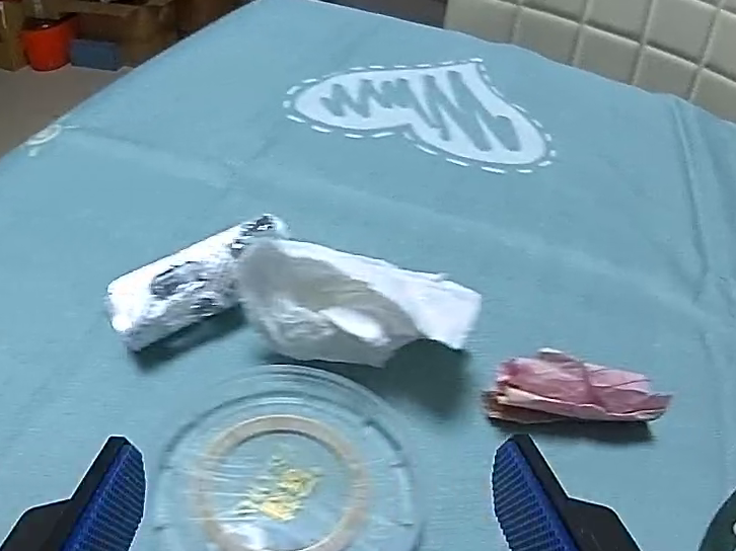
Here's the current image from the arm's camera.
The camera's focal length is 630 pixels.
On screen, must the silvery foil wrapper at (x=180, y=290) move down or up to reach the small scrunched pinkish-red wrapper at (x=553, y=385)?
Down.
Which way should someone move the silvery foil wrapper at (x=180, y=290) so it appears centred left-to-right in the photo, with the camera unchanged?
Right.
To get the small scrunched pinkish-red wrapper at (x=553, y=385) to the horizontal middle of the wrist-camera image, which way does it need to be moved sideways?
Left.
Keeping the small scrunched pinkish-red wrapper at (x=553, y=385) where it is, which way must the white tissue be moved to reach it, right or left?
Right.
